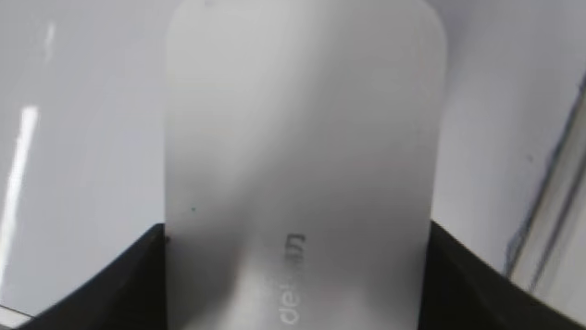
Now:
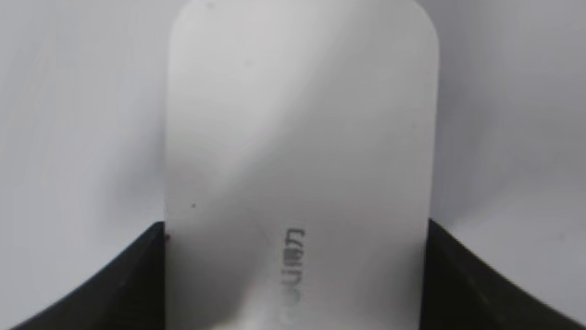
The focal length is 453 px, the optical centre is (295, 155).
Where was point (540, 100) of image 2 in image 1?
out of view
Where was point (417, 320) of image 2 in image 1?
on the gripper
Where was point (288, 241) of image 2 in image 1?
moved
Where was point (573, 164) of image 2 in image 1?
out of view
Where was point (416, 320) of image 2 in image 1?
on the gripper
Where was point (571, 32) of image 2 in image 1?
out of view
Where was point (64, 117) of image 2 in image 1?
out of view
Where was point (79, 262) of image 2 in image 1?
out of view
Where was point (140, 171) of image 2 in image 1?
out of view
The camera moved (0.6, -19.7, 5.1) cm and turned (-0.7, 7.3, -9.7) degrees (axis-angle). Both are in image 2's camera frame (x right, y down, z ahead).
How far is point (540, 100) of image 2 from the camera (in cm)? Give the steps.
Same point in image 1: out of view, so can't triangulate
Depth by eye ≈ 14.0 cm
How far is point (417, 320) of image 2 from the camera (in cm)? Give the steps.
Same point in image 1: it moves with the camera, so can't triangulate
Depth by eye ≈ 10.8 cm
